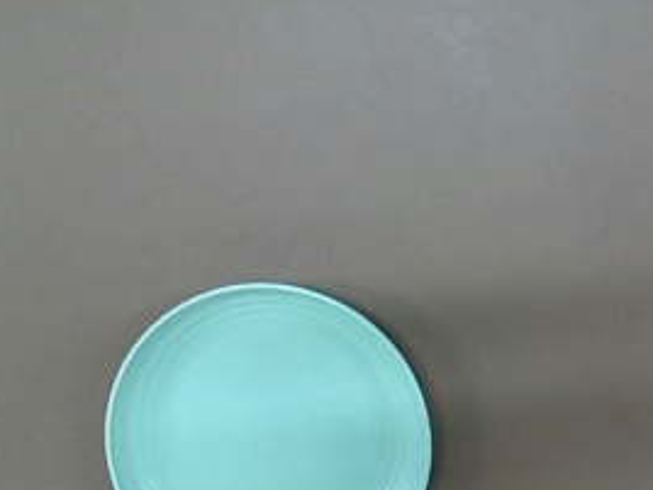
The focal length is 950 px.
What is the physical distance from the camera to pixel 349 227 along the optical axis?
57.5 centimetres

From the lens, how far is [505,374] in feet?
1.87

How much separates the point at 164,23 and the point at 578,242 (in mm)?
280

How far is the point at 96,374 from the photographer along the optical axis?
2.004 ft

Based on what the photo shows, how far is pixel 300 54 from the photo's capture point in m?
0.57

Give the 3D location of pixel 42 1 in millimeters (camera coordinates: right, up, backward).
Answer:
(-169, 146, -588)

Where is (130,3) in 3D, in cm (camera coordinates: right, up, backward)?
(-11.6, 14.4, -57.9)

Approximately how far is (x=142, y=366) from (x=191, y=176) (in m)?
0.12

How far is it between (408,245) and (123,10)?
0.724ft

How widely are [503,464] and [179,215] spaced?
252 mm

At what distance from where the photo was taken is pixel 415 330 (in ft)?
1.89

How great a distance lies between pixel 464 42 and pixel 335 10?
78 mm

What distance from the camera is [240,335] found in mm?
586

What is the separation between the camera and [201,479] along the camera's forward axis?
0.60 m

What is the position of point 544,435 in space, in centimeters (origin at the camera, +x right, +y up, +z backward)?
(13.5, -11.7, -57.1)

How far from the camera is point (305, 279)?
0.58 metres

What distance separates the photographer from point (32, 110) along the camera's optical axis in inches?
23.49

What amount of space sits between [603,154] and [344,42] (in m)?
0.17

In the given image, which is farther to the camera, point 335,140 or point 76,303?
point 76,303
